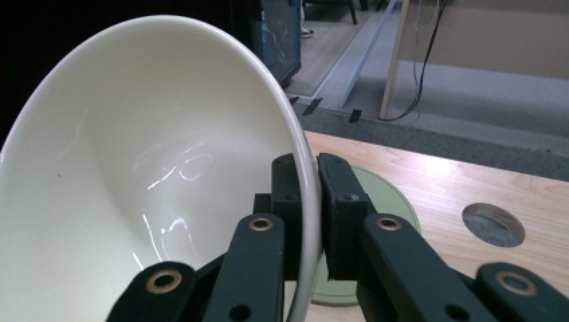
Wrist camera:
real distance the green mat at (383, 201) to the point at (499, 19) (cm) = 119.5
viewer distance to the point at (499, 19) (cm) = 107.0
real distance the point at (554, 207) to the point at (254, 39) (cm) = 124.8
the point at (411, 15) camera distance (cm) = 119.7
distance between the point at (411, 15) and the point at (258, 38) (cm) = 65.7
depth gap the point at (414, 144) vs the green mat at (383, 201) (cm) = 109.1
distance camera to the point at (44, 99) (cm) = 13.3
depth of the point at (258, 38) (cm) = 132.8
